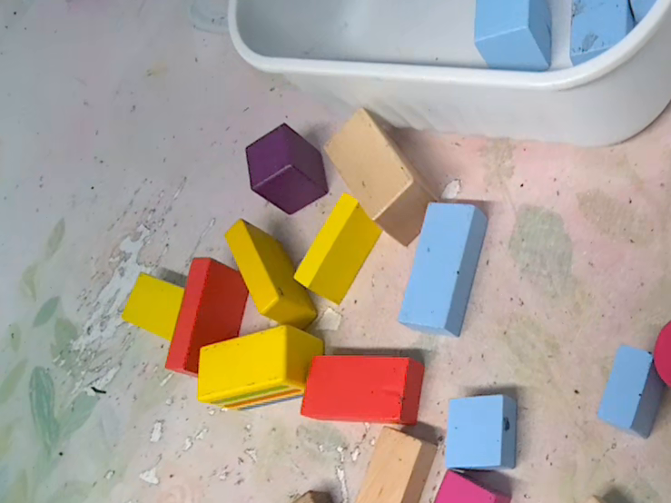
> Hey, which is nearer the camera, pixel (x=629, y=133) or pixel (x=58, y=381)? Use a full sentence.
Of pixel (x=58, y=381) and pixel (x=629, y=133), the one nearer the lens is pixel (x=629, y=133).
> What's the straight distance from pixel (x=511, y=359) over to pixel (x=58, y=381)? Round it. Use a full sentence.
Between pixel (x=511, y=359) and pixel (x=58, y=381), the distance is 33 centimetres.
> I'm trying to tell which is farther from the camera, pixel (x=582, y=426) or pixel (x=102, y=36). Use a full sentence.
Of pixel (x=582, y=426) and pixel (x=102, y=36), the camera is farther from pixel (x=102, y=36).
> Tell me which of pixel (x=511, y=359) and pixel (x=17, y=83) sits nearer to the lens. Use a full sentence.
Of pixel (x=511, y=359) and pixel (x=17, y=83), the lower depth value goes to pixel (x=511, y=359).
> Looking at this photo, what's the depth of pixel (x=241, y=105)? Round it. Use a full sentence.
Seen from the camera, pixel (x=241, y=105) lies at a depth of 48 centimetres.
> What is the true 3D distance from pixel (x=17, y=83) to pixel (x=582, y=426)? Round it. Use a full sentence.
Going straight from pixel (x=17, y=83) to pixel (x=582, y=426) covers 58 centimetres.
> dist pixel (x=241, y=105) to pixel (x=102, y=36)? Round it. Use a full sentence.
A string stretched from pixel (x=241, y=105) to pixel (x=102, y=36) would measure 19 centimetres.
